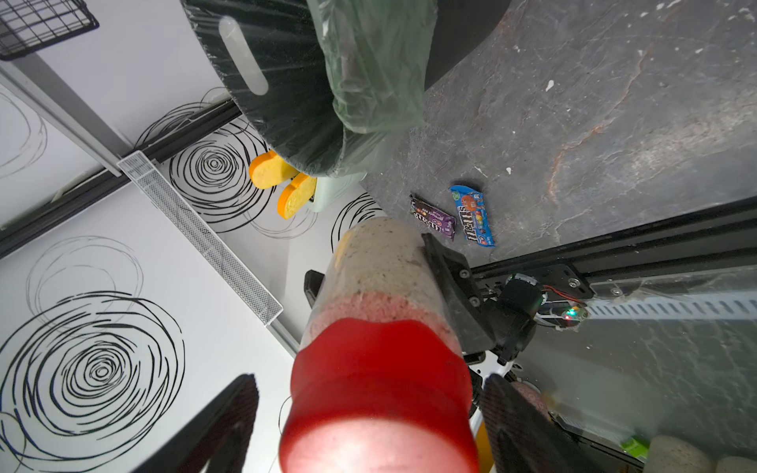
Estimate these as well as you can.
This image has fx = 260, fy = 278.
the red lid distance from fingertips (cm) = 2.5
